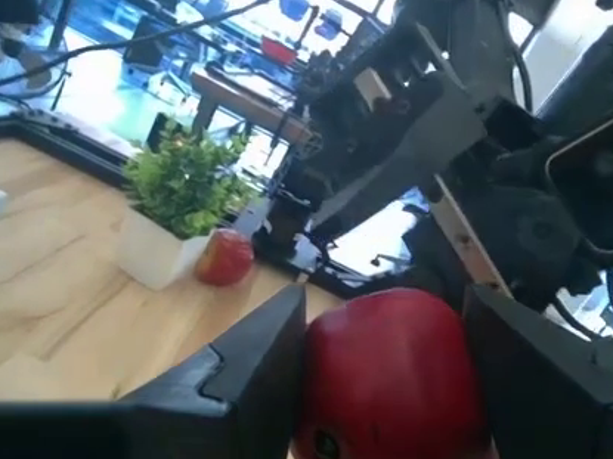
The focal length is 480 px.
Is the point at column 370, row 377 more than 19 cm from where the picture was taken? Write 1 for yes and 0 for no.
0
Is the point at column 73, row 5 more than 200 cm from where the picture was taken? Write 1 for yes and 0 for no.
1
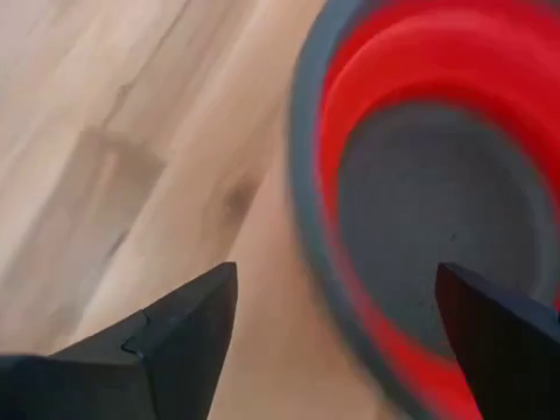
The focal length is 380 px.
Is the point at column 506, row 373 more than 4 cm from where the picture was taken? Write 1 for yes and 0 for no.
1
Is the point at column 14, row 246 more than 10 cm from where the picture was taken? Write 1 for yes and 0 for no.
1
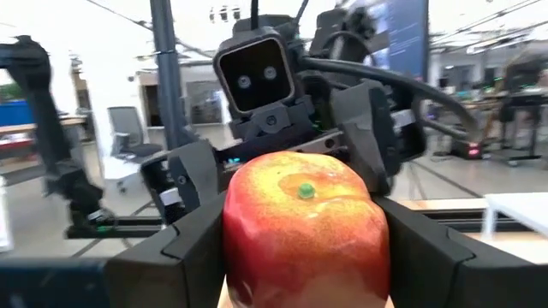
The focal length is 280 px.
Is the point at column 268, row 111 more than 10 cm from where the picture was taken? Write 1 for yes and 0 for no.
1
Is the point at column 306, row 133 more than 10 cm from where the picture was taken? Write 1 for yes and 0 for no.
1
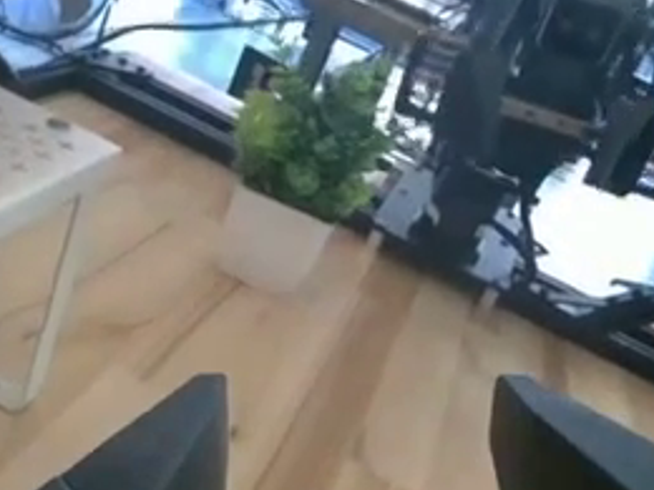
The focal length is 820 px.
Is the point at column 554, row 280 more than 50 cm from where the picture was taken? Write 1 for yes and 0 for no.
1
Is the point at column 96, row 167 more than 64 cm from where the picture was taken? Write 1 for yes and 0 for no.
0
